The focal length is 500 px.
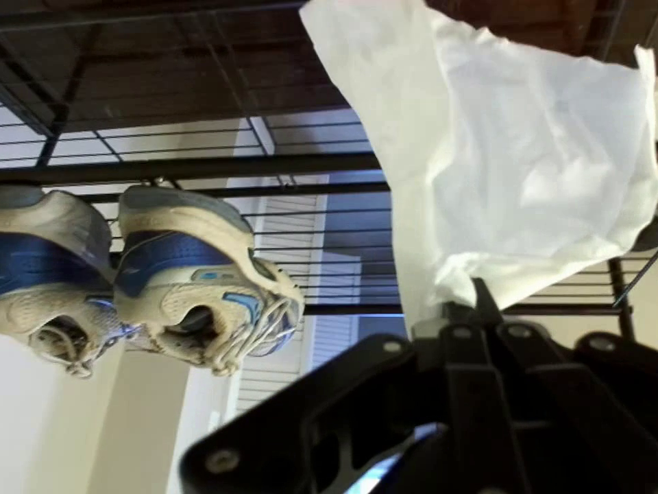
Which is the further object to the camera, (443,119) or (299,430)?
(443,119)

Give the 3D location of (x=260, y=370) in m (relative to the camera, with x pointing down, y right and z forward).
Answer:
(0.405, -0.220, 1.669)

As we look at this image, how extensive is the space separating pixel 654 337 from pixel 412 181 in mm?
1368

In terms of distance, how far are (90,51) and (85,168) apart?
424 millimetres

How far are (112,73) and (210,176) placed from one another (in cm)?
49.0

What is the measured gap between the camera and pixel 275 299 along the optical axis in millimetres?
454

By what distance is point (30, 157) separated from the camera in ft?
3.052

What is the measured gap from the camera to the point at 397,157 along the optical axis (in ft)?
0.527

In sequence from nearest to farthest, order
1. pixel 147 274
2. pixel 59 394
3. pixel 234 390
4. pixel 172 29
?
pixel 147 274
pixel 172 29
pixel 59 394
pixel 234 390

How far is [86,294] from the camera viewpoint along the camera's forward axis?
0.401m

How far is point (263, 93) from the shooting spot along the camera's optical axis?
0.744m

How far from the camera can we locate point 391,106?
16.3 centimetres

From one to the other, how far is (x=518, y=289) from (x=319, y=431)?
88 millimetres

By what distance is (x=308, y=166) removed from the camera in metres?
0.336

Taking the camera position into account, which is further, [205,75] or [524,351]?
[205,75]

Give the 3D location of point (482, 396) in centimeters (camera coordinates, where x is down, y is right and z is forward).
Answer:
(2.8, 2.9, 9.3)

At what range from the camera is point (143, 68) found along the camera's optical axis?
0.728 meters

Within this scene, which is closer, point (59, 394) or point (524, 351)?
point (524, 351)

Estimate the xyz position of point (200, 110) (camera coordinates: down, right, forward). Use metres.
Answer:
(-0.210, -0.195, 0.795)

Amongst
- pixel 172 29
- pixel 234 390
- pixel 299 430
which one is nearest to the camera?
pixel 299 430

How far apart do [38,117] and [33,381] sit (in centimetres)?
61.0

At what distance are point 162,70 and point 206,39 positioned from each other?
100 mm

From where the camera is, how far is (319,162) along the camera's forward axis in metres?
0.335
